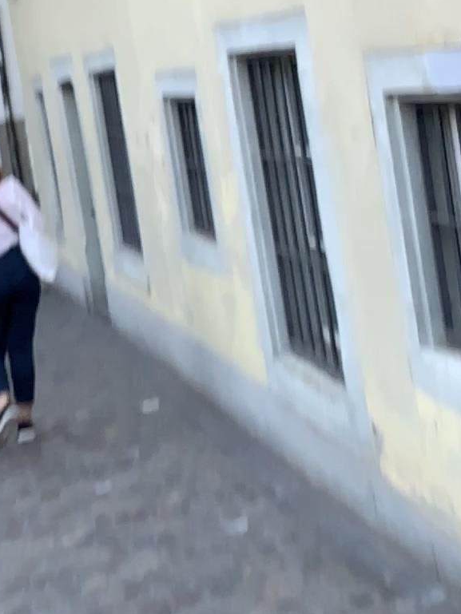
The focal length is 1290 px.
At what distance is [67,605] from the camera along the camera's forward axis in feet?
14.4

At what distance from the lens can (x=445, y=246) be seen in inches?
151

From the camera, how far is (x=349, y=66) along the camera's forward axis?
4.01m

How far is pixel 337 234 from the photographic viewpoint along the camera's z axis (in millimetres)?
4460

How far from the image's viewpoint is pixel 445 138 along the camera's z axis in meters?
3.66

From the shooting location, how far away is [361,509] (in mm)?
4680

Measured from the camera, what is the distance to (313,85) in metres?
4.39
